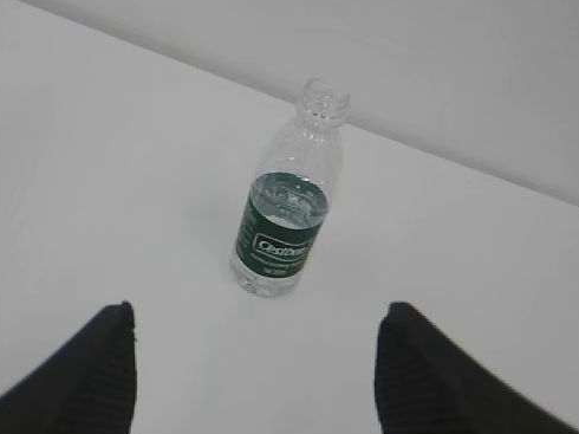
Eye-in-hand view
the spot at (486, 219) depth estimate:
0.596 m
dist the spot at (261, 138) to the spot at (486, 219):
0.241 m
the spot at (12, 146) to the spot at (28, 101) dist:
0.073 m
